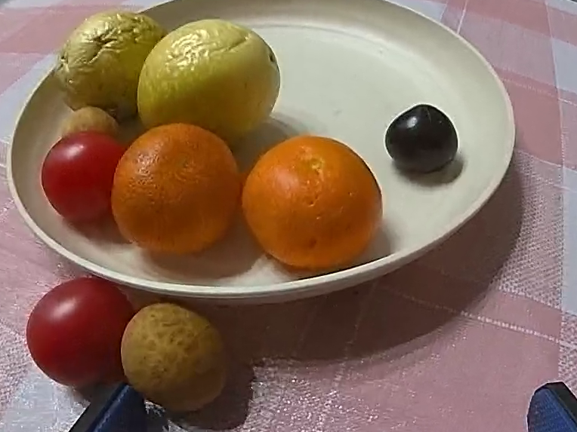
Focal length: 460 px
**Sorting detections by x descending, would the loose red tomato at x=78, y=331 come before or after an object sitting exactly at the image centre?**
after

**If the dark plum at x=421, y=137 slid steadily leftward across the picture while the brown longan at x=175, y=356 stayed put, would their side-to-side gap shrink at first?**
yes

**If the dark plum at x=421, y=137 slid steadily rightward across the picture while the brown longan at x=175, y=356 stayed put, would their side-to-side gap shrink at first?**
no

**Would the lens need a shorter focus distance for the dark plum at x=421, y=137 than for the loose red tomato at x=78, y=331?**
no

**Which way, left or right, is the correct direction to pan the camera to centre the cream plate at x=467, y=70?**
right

